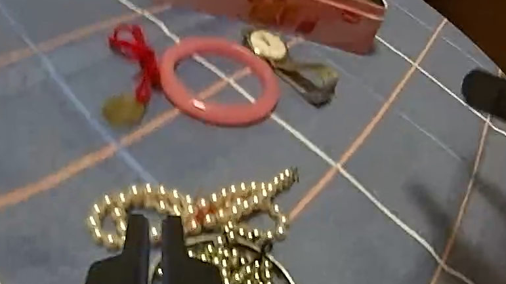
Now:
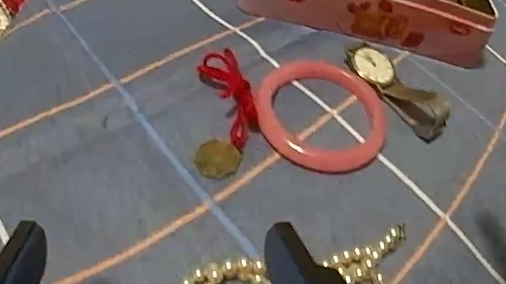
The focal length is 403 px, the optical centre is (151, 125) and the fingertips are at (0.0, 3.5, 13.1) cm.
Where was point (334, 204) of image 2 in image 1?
[230, 151]
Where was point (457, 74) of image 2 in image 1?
[349, 58]
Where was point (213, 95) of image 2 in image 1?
[122, 61]
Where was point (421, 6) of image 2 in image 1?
out of view
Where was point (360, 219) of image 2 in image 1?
[255, 162]
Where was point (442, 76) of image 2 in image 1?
[334, 58]
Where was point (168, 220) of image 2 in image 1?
[79, 158]
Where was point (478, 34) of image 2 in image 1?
[367, 22]
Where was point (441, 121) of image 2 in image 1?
[329, 89]
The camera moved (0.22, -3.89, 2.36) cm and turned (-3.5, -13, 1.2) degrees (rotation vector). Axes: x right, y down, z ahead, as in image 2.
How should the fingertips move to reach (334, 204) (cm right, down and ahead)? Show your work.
Same point in image 1: (230, 151)
Lens distortion: too large to triangulate
Estimated depth ≈ 17.8 cm
Right of the camera ≈ 8.8 cm
Down from the camera ≈ 3.8 cm
From the fingertips = (right, down, depth) − fingertips = (8.8, 3.8, 17.8) − (0.0, 3.5, 13.1) = (8.8, 0.3, 4.7) cm
Between the fingers? no
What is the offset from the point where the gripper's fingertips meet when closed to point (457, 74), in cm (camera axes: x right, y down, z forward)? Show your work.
Same point in image 1: (349, 58)
Lens distortion: noticeable, but triangulation still works here
Without the rotation = (349, 58) rotated by (3.5, 13, -1.2) degrees = (481, 14)
Parallax in y = 14 − 74 = -60 px
Pixels from centre = 14 − 125 = -111 px
Depth = (focal length × move down − pixels from centre × move ahead) ÷ parallax = (403 × (-3.89) − (-111) × 2.36) ÷ (-60) = (-1567.67 − (-261.96)) ÷ (-60) = -1305.71 ÷ (-60) = 21.8 cm
Right of the camera ≈ 21.2 cm
Down from the camera ≈ -3.6 cm
From the fingertips = (right, down, depth) − fingertips = (21.2, -3.6, 21.8) − (0.0, 3.5, 13.1) = (21.2, -7.1, 8.7) cm
Between the fingers? no
